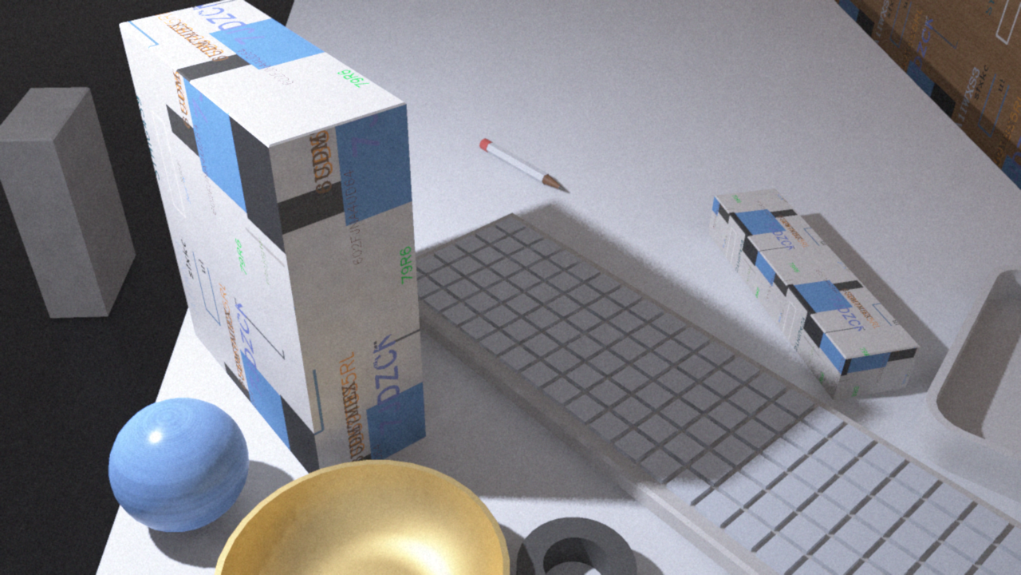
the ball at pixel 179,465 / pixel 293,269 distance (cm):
11.3
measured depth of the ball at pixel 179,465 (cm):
43.8
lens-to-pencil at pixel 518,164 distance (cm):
77.5
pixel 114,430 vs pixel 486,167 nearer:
pixel 486,167
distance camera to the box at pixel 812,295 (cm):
58.9
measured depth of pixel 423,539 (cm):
46.4
